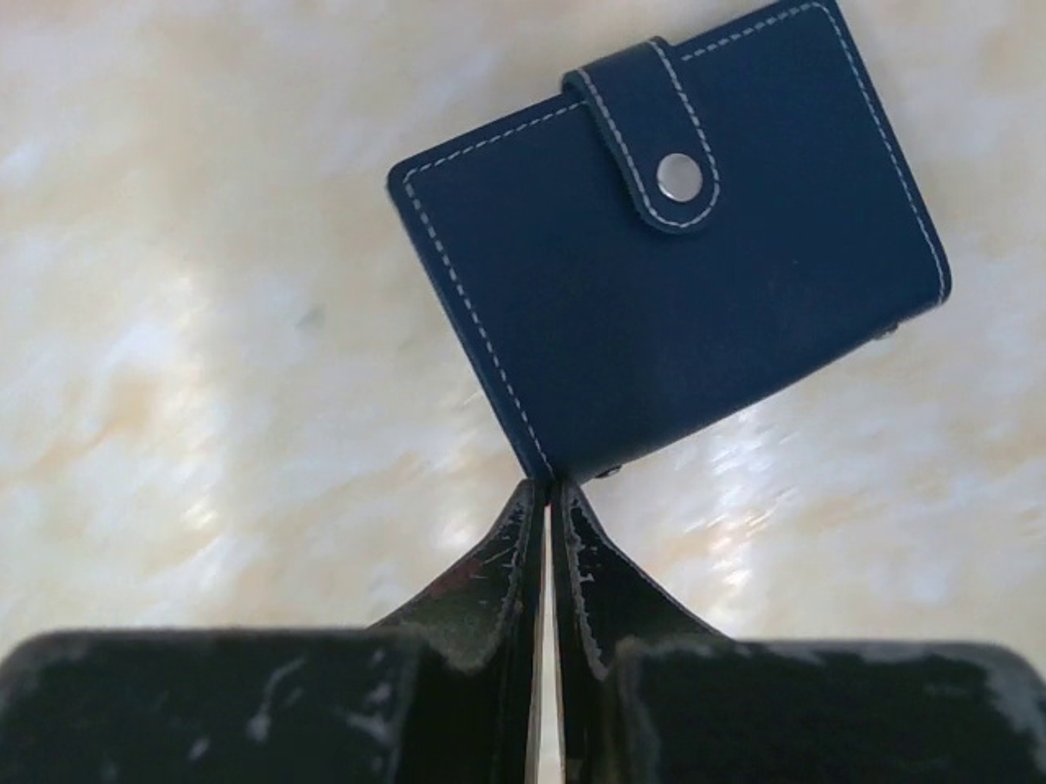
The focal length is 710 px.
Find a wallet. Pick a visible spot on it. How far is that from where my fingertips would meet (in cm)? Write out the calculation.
Where the fingertips would meet: at (550, 494), depth: about 14.9 cm
Wallet: at (672, 229), depth: about 14.1 cm
Forward = object depth - fingertip depth = 14.1 - 14.9 = -0.8 cm
Right of the fingertips: about 2.4 cm
Down from the fingertips: about -5.4 cm
Straight-line distance = sqrt(forward^2 + right^2 + down^2) = sqrt((-0.8)^2 + 2.4^2 + (-5.4)^2) = 6.0 cm
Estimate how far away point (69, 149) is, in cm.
17.6
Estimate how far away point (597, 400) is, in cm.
14.2
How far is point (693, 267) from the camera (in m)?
0.144
